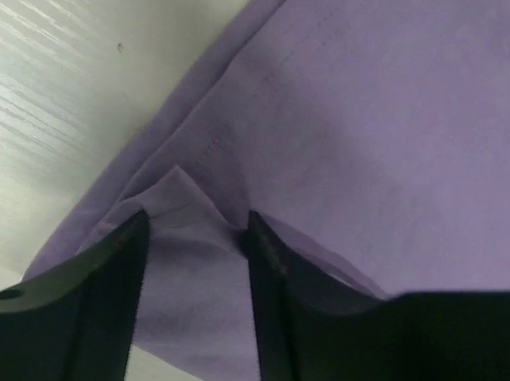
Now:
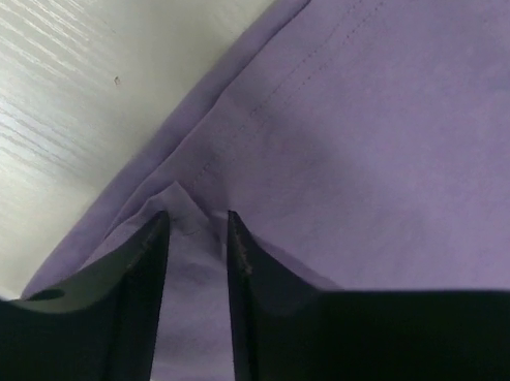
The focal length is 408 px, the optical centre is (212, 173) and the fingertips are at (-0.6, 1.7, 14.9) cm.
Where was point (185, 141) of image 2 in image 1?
[195, 111]
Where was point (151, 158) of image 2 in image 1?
[158, 131]
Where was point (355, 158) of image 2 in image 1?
[368, 129]
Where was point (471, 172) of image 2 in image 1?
[487, 144]
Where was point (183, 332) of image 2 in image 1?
[191, 311]
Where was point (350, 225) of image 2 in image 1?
[360, 200]
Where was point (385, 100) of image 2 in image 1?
[402, 66]
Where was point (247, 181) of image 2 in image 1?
[258, 154]
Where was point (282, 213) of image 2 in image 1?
[292, 187]
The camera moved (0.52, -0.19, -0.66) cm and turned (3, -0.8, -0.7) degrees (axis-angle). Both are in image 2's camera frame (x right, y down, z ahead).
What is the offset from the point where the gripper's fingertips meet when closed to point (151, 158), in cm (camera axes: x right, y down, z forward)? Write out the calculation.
Same point in image 1: (158, 131)
Lens distortion: small
Without the rotation = (158, 131) rotated by (-3, 0.8, 0.7) degrees = (164, 152)
Shift in x = 164 - 151 = 13 px
Pixels from centre = 164 - 212 = -48 px
Depth = (focal length · move right - pixels from centre · move ahead) / shift = (408 · 0.52 - (-48) · (-0.66)) / 13 = (212.16 - 31.68) / 13 = 180.48 / 13 = 13.9 cm
Right of the camera = (x - centre x) · depth / focal length = (151 - 212) · 13.9 / 408 = -2.1 cm
Down from the camera = (y - centre y) · depth / focal length = (158 - 173) · 13.9 / 408 = -0.5 cm
Offset = (right, down, depth) - fingertips = (-2.1, -0.5, 13.9) - (-0.6, 1.7, 14.9) = (-1.5, -2.2, -1.0) cm
Between the fingers? no
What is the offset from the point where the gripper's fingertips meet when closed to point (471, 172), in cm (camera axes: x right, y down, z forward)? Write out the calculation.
Same point in image 1: (487, 144)
Lens distortion: small
Without the rotation = (487, 144) rotated by (-3, 0.8, 0.7) degrees = (495, 169)
Shift in x = 495 - 471 = 24 px
Pixels from centre = 495 - 212 = 283 px
Depth = (focal length · move right - pixels from centre · move ahead) / shift = (408 · 0.52 - 283 · (-0.66)) / 24 = (212.16 - (-186.78)) / 24 = 398.94 / 24 = 16.6 cm
Right of the camera ≈ 10.7 cm
Down from the camera ≈ 0.0 cm
Offset = (right, down, depth) - fingertips = (10.7, 0.0, 16.6) - (-0.6, 1.7, 14.9) = (11.3, -1.7, 1.7) cm
Between the fingers? no
